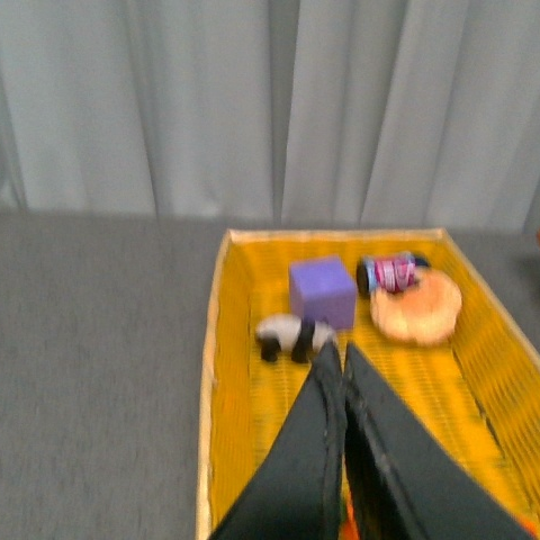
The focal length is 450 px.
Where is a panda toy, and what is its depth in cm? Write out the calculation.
Position in the image: (285, 332)
Endpoints: (294, 361), (296, 316)
Span in the image = sqrt((296 - 294)^2 + (361 - 316)^2) = 45 px
Real span ≈ 4.5 cm
Depth = focal length * real span / span in the image = 450 * 4.5 / 45 = 45.0 cm
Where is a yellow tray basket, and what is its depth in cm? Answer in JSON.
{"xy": [483, 390], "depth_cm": 42.0}
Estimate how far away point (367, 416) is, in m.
0.075
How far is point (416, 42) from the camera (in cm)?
54.2
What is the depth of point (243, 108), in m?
0.601
